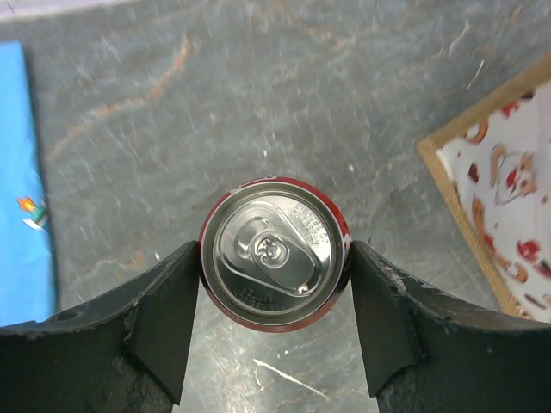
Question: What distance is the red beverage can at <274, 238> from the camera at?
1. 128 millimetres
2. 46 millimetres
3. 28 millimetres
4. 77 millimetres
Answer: 1

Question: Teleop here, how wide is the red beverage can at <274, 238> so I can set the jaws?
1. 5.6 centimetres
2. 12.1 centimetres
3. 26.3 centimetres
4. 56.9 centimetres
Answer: 1

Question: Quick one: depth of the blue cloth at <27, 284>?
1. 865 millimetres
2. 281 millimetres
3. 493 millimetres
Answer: 2

